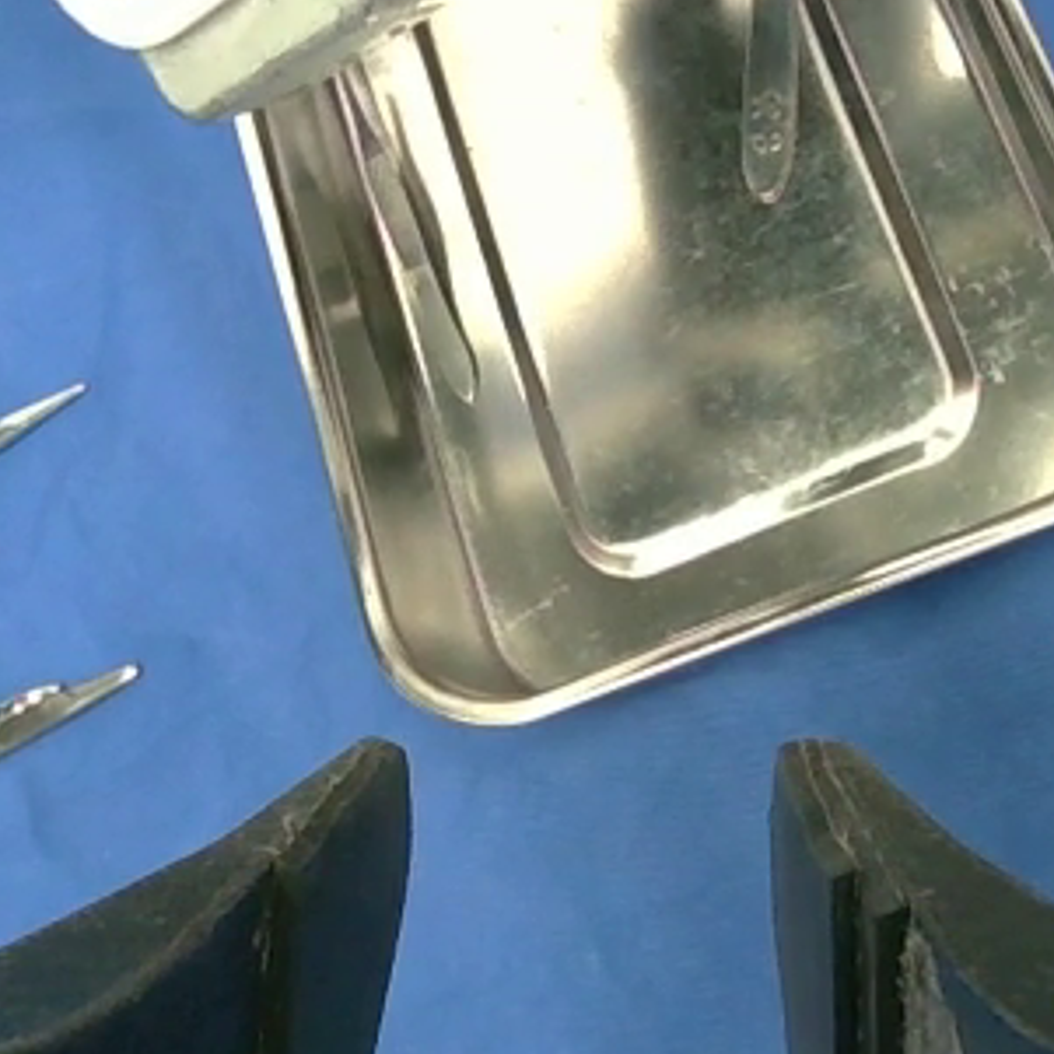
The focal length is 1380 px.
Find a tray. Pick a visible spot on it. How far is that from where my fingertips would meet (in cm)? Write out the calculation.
Where the fingertips would meet: at (585, 763), depth ≈ 14.9 cm
Tray: at (663, 418), depth ≈ 30.7 cm
Ahead = object depth - fingertip depth = 30.7 - 14.9 = 15.8 cm
Right of the fingertips ≈ 0.9 cm
Down from the fingertips ≈ -5.9 cm
Distance = √(ahead² + right² + down²) = √(15.8² + 0.9² + (-5.9)²) = 16.9 cm
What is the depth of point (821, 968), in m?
0.11
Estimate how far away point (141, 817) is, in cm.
33.3
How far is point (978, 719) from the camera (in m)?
0.28
